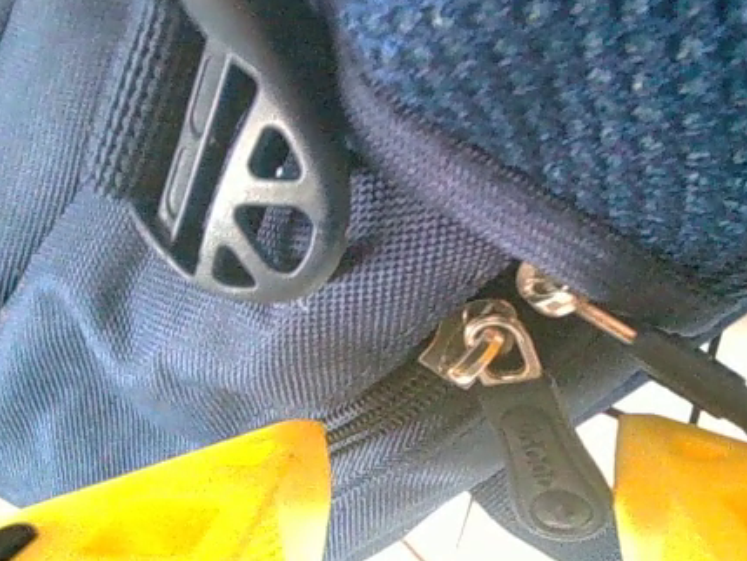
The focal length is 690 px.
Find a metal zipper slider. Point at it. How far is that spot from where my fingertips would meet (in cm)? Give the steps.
Where the fingertips would meet: pixel (470, 453), depth ≈ 9.3 cm
Metal zipper slider: pixel (481, 349), depth ≈ 9.5 cm
Ahead = object depth − fingertip depth = 9.5 − 9.3 = 0.2 cm
Right of the fingertips ≈ 0.1 cm
Down from the fingertips ≈ -1.4 cm
Straight-line distance = √(ahead² + right² + down²) = √(0.2² + 0.1² + (-1.4)²) = 1.4 cm
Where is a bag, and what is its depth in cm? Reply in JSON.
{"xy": [300, 53], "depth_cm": 7.4}
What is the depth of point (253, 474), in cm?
7.4
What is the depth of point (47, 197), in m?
0.111
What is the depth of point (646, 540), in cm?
7.8
